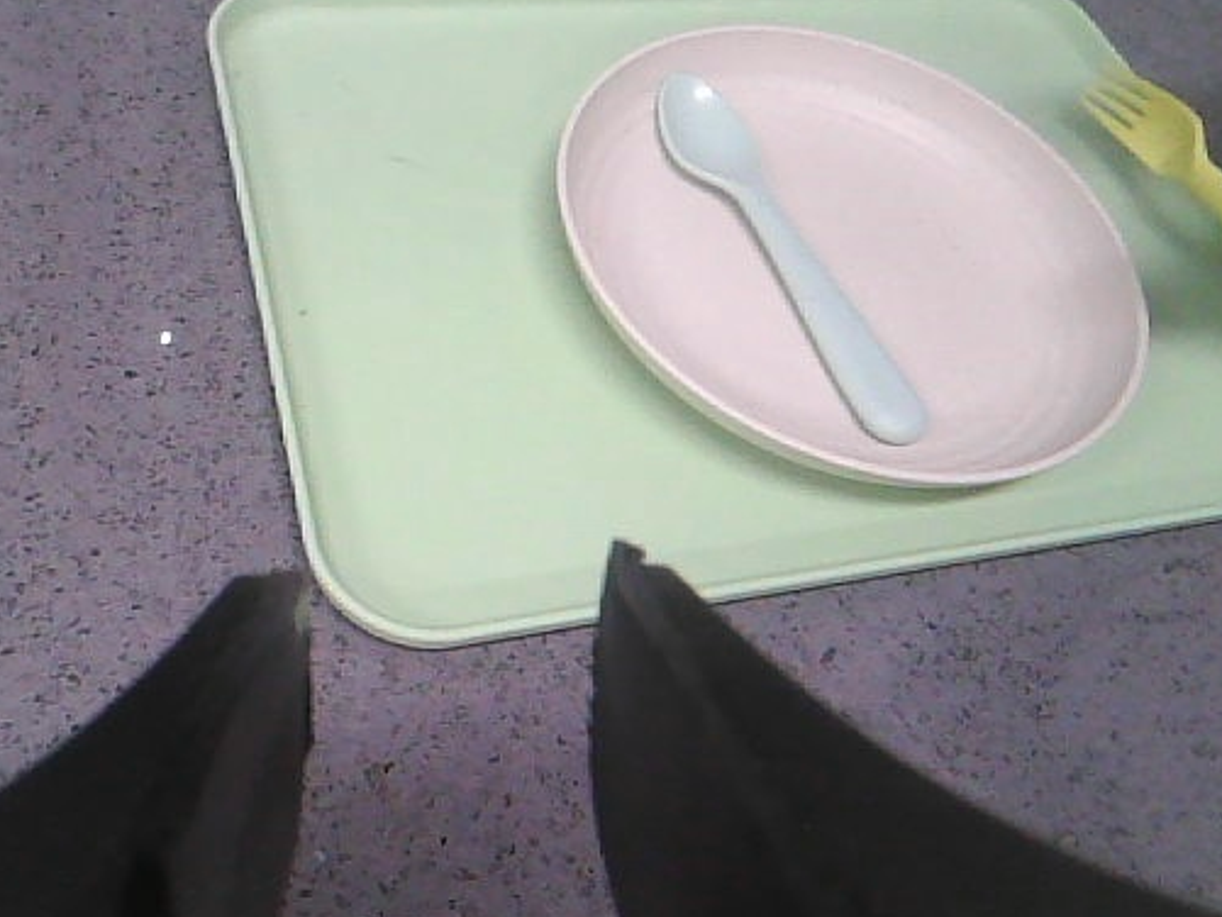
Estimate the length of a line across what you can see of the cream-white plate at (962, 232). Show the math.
Physical size ≈ 19.5 cm
Edge pixels: (570, 118), (1131, 398)
Apparent size = √((1131 - 570)² + (398 - 118)²) = 627 px
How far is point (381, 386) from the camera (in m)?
0.36
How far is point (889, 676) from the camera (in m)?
0.33
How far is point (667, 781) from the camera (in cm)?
9.3
